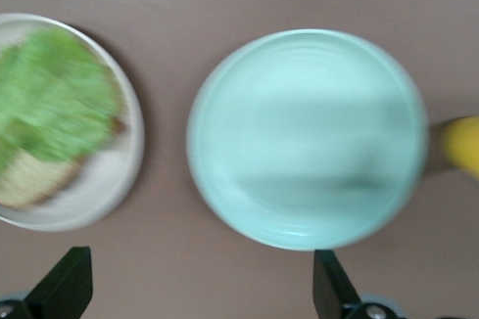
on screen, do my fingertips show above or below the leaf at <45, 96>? below
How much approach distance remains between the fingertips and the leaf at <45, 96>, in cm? 16.1 centimeters
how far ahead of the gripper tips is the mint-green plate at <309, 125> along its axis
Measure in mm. 184 millimeters
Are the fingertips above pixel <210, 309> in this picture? yes
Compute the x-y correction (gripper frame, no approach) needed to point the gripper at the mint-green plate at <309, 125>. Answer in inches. right: 3.3 inches, then up: 1.3 inches
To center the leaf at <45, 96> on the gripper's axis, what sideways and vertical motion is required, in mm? left: 143 millimeters, then up: 61 millimeters
